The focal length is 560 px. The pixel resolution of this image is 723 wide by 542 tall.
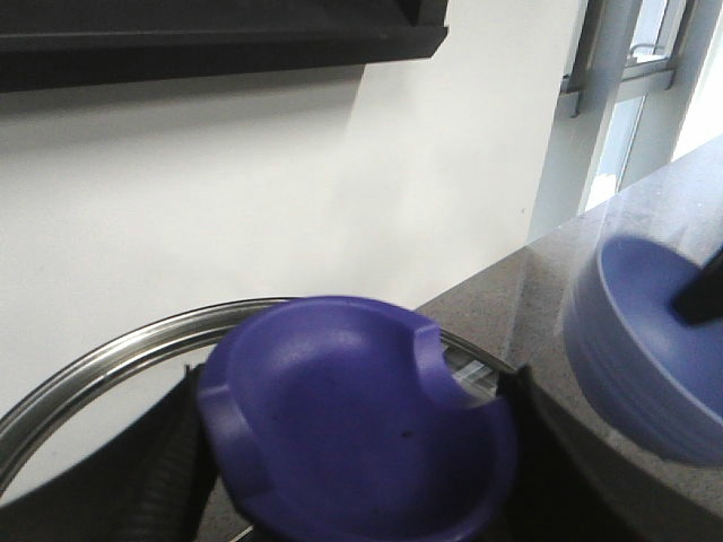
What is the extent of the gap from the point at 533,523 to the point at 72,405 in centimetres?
12.6

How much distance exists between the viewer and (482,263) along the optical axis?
0.775 meters

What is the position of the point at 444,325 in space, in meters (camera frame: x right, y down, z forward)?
(0.096, 0.089, 0.645)

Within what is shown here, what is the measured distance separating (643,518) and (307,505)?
5.4 cm

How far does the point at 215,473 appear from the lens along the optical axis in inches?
4.00

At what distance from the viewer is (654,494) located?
0.236ft

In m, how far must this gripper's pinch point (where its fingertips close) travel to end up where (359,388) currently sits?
0.004

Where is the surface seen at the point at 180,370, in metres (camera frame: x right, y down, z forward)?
(-0.140, 0.094, 0.431)

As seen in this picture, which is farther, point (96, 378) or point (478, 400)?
point (96, 378)

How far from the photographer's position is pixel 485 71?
597 millimetres

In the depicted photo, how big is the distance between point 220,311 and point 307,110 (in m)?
0.280

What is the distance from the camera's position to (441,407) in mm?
113

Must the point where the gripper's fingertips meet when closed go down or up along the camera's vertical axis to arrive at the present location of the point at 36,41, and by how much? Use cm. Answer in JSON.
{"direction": "up", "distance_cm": 11.6}

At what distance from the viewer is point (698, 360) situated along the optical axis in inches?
14.13

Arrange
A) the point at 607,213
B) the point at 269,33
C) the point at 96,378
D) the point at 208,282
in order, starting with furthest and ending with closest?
the point at 607,213 → the point at 208,282 → the point at 269,33 → the point at 96,378

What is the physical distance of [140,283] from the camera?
37.6 centimetres

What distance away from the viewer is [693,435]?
0.287 metres

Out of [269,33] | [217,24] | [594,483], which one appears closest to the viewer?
[594,483]

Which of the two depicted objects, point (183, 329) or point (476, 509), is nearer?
point (476, 509)

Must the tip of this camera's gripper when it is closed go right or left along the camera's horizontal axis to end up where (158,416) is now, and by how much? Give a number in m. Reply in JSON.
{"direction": "left", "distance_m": 0.031}

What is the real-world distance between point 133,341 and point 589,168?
5.593 ft

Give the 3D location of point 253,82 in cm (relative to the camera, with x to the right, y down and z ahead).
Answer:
(-7.6, -11.6, 39.0)

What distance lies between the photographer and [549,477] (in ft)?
0.280

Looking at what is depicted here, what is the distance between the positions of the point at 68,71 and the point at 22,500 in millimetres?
220

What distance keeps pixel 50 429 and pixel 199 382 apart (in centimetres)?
7.9

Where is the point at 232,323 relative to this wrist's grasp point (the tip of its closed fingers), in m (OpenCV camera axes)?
(-0.043, -0.008, 0.070)

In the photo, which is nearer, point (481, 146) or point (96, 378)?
point (96, 378)
